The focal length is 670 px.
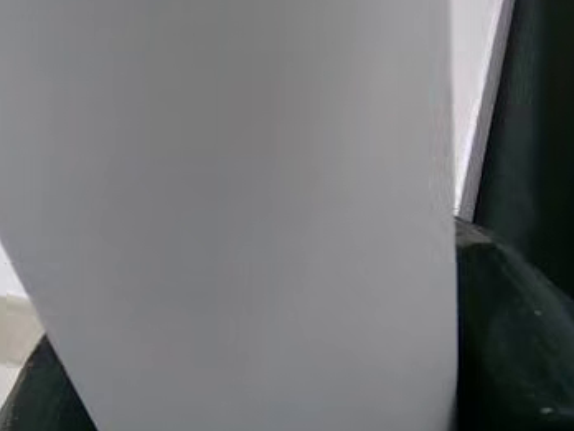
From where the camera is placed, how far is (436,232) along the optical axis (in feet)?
0.189

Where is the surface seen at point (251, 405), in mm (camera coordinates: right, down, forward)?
(-3, 16, 54)

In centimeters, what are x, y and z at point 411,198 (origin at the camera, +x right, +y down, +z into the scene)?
(1.0, -0.1, 5.5)

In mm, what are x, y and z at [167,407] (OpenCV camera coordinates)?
(-10, 16, 55)

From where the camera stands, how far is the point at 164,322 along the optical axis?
52 millimetres

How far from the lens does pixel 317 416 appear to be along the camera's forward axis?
0.184ft

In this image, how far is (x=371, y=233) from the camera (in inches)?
2.12

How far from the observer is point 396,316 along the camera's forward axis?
0.183ft

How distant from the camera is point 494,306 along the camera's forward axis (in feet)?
0.210

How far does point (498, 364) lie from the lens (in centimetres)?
5.9

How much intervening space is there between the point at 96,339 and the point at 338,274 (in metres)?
0.021

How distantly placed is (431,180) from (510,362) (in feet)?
0.056

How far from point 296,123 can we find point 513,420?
3.1cm

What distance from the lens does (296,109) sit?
0.053 m

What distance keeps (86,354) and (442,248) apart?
0.032 m

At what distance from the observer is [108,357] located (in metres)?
0.054
